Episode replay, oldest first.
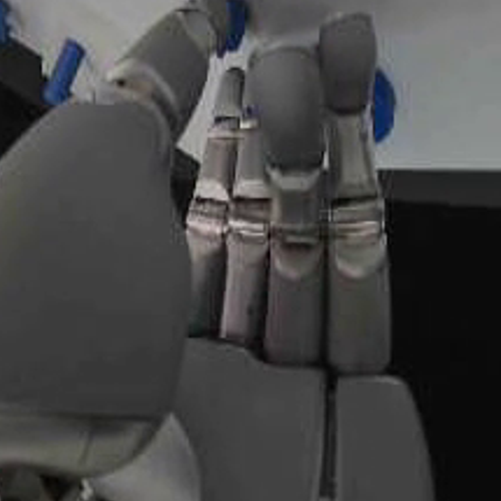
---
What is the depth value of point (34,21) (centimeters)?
17.9
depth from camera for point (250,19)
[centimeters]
12.4
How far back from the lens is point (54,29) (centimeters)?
18.1
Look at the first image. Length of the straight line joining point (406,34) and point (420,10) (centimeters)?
1.2
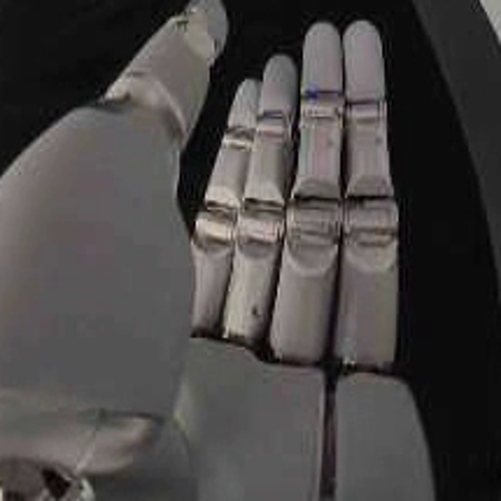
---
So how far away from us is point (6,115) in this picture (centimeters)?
73.1
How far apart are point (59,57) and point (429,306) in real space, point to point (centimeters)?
98.9
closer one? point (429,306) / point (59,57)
point (429,306)
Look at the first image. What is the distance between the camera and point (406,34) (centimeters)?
10.4
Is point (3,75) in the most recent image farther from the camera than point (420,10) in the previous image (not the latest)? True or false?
true
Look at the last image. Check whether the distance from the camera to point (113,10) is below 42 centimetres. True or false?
false
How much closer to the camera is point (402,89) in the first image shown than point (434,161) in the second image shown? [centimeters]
36.4
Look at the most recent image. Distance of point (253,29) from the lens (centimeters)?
60.8
